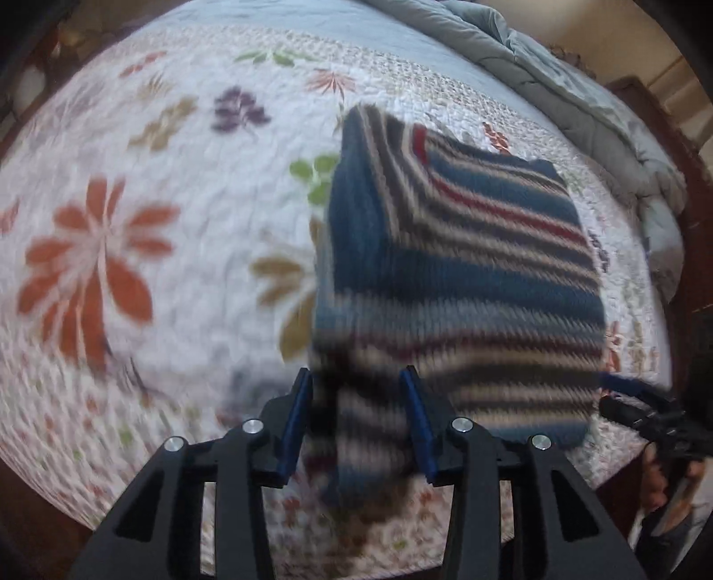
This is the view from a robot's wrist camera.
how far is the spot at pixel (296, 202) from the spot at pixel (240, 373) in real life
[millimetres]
133 millimetres

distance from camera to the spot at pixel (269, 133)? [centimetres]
21.7 centimetres

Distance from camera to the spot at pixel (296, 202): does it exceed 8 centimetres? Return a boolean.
true

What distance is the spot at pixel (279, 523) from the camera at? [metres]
0.137 metres

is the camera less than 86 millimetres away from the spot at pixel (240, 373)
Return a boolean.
false

